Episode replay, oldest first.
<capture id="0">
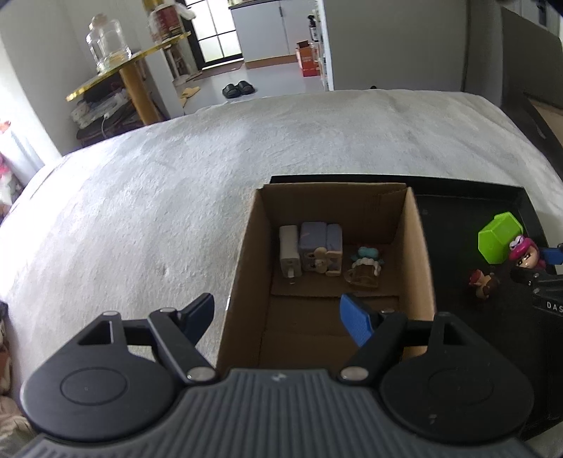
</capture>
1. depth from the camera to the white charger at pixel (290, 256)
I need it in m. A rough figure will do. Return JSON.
{"result_m": 0.27}
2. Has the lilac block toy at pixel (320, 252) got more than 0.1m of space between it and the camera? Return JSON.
{"result": true}
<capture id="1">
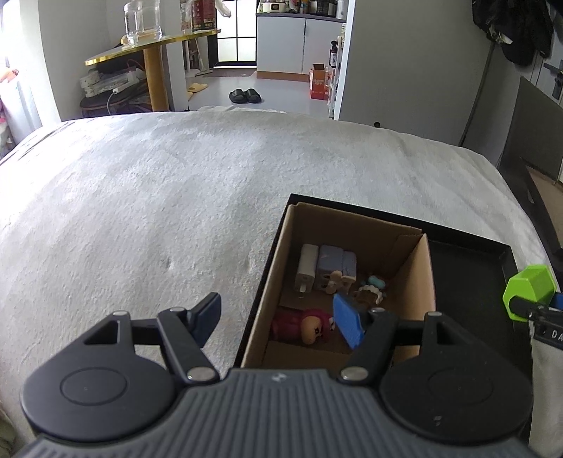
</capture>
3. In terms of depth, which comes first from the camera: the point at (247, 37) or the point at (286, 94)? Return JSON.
{"result": "point at (286, 94)"}
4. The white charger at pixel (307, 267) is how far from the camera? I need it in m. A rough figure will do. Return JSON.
{"result_m": 0.30}
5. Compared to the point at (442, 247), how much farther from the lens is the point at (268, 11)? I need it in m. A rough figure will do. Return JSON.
{"result_m": 1.60}
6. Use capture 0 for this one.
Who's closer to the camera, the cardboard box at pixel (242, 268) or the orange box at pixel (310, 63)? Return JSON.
{"result": "cardboard box"}
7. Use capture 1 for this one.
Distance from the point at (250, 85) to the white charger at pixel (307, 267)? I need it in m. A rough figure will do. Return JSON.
{"result_m": 2.63}
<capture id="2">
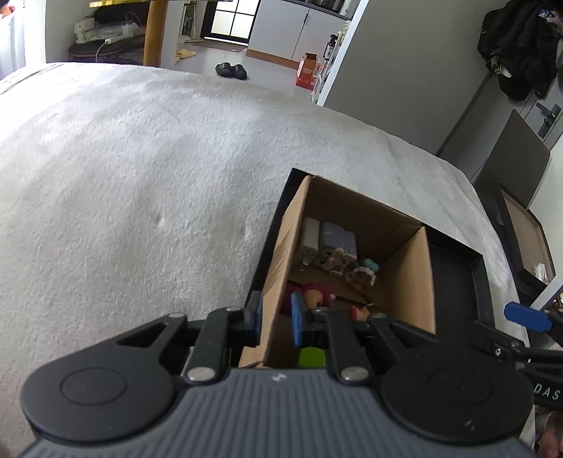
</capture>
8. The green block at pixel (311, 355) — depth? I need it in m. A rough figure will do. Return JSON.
{"result_m": 0.21}
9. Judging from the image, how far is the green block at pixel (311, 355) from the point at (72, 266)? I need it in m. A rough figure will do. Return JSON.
{"result_m": 0.29}
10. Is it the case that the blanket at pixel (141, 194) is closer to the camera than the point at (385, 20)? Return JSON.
{"result": true}
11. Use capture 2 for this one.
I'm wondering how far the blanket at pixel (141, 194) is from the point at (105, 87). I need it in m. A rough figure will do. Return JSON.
{"result_m": 0.47}
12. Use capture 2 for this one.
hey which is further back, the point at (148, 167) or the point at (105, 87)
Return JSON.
{"result": "point at (105, 87)"}
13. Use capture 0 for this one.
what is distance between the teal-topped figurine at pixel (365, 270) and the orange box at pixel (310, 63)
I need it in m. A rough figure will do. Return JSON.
{"result_m": 2.22}
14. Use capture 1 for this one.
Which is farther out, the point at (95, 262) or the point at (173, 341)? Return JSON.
{"result": "point at (95, 262)"}
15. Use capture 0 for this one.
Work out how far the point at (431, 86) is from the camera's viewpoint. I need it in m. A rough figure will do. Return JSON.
{"result_m": 1.35}
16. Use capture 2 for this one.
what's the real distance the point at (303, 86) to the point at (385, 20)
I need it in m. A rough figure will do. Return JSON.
{"result_m": 1.10}
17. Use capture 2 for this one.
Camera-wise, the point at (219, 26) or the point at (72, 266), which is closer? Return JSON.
{"result": "point at (72, 266)"}
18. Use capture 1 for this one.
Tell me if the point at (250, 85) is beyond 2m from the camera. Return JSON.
{"result": true}
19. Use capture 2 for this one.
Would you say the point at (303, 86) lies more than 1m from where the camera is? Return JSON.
{"result": true}
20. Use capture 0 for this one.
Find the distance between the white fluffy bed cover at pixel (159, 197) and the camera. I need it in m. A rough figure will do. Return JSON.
{"result_m": 0.48}
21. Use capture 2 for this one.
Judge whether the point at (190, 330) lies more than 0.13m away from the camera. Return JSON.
{"result": false}
